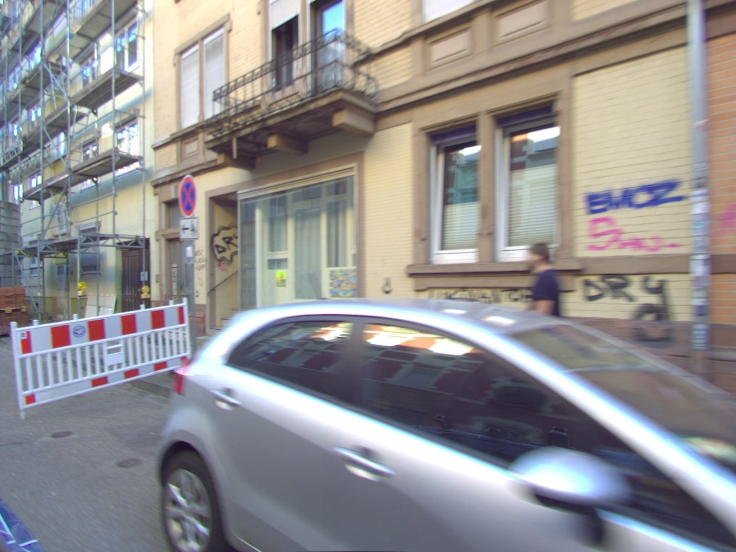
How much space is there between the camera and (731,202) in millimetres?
4427

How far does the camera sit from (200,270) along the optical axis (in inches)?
407

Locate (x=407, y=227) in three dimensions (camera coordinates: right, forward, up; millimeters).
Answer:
(583, 6746, 695)

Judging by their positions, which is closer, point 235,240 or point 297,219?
point 297,219

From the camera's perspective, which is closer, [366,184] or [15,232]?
[366,184]

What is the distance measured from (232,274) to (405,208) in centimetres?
532

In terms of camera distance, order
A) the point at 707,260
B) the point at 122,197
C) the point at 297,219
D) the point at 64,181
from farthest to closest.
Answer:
the point at 64,181, the point at 122,197, the point at 297,219, the point at 707,260

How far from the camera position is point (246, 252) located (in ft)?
32.8

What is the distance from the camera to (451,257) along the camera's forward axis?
21.5 ft

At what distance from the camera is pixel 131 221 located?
1262 centimetres

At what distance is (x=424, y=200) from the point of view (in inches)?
257

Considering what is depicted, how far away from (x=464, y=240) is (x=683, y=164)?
8.84 ft

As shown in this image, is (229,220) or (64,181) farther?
(64,181)

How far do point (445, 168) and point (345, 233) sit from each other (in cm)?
248

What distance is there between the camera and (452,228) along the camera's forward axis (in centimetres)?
670

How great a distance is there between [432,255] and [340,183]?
294 cm

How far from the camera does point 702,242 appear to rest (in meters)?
4.58

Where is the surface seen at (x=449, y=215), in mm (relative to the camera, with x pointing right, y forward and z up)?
(1195, 6814, 873)

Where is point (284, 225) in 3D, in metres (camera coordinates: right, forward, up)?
(-1.78, 9.68, 1.05)

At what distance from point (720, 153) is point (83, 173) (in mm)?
14591

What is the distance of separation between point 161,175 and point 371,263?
7130mm

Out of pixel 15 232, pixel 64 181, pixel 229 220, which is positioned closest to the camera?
pixel 229 220

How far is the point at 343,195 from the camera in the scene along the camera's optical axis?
843 centimetres
